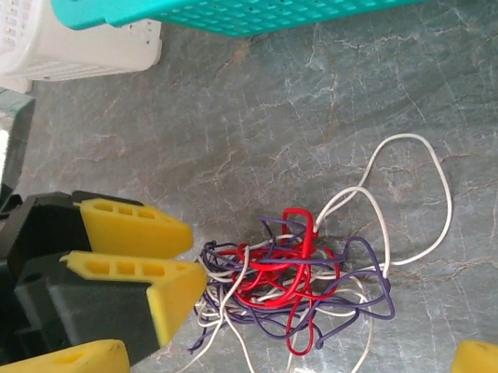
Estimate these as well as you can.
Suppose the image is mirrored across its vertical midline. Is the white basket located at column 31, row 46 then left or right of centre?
right
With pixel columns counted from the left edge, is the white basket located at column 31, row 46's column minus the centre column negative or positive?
negative
